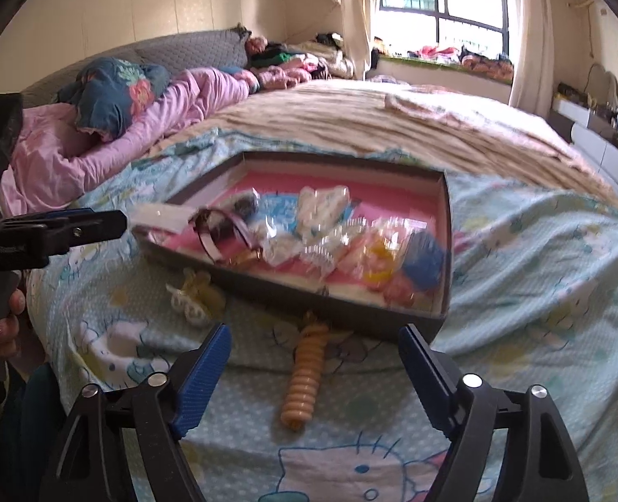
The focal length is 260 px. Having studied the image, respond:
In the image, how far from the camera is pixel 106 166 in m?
0.484

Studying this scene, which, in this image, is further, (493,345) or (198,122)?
(198,122)

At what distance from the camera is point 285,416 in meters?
0.121

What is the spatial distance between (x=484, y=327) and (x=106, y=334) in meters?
0.321

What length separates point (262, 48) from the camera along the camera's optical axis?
168.7cm

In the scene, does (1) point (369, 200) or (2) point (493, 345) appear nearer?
(2) point (493, 345)

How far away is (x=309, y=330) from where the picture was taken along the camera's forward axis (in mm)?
158

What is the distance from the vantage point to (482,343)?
14.5cm

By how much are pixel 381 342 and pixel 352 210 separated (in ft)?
0.531

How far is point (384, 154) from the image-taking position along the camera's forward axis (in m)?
0.368

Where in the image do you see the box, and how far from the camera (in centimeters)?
(300, 298), 16.4 centimeters

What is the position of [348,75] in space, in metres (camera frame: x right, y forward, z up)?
(0.346, 1.943, 1.591)

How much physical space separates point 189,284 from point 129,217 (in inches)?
10.29

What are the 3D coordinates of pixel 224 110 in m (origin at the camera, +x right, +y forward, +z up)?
(-0.369, 0.972, 0.615)

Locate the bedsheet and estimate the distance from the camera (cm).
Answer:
(529, 252), 19.7 cm

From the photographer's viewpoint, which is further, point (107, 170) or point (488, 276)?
point (107, 170)

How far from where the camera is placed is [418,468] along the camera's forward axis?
9.4cm

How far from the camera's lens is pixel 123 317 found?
0.624 feet

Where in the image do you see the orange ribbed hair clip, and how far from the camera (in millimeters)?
[301, 384], 134 millimeters

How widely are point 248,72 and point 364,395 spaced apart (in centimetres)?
158.8
